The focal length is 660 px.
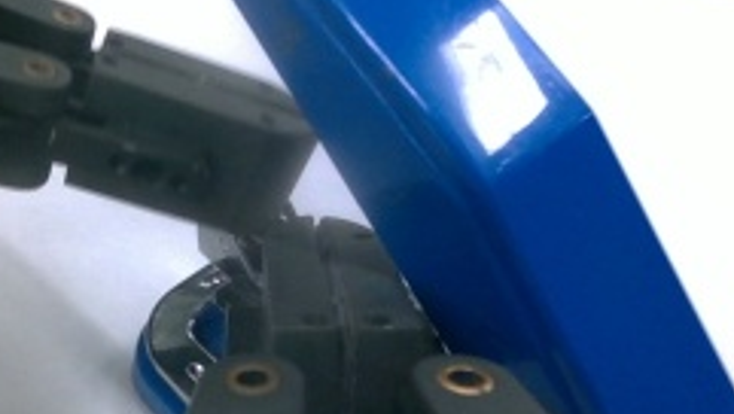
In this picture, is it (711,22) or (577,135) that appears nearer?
(577,135)

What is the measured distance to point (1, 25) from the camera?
0.343ft

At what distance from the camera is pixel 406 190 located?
0.288 ft

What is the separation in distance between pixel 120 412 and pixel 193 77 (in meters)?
0.076

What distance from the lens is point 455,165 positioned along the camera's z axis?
0.081 meters

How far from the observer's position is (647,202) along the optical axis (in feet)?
0.654

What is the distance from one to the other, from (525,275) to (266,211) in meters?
0.051

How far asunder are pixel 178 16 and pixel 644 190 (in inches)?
7.19

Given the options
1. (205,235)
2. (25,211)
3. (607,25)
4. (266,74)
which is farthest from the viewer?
(607,25)

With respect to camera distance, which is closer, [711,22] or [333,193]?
[333,193]

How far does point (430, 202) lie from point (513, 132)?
1.3 cm

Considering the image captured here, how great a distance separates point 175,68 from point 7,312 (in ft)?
0.288

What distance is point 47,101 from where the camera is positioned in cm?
9.0

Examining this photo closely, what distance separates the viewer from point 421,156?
3.30 inches

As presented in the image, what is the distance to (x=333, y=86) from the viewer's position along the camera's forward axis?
0.089m

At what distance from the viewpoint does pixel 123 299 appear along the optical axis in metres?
0.159

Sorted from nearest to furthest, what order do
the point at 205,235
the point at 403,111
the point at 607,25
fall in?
the point at 403,111 → the point at 205,235 → the point at 607,25

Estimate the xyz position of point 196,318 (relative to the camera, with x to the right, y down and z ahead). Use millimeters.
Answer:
(-36, 23, 135)

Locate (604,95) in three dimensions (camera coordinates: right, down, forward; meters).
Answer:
(0.077, -0.037, 0.237)

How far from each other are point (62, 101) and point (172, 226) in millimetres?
87

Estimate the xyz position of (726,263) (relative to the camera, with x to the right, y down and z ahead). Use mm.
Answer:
(89, 15, 183)

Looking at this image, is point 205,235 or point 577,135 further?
point 205,235

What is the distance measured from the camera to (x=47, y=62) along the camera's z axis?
0.095 metres
